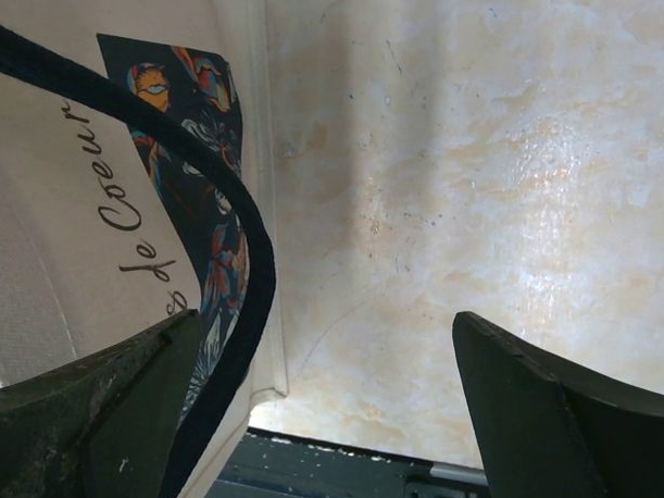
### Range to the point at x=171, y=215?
about 198 mm

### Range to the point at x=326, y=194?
about 328 mm

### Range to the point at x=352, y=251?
about 336 mm

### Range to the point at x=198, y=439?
about 192 mm

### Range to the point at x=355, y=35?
about 290 mm

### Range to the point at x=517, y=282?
about 308 mm

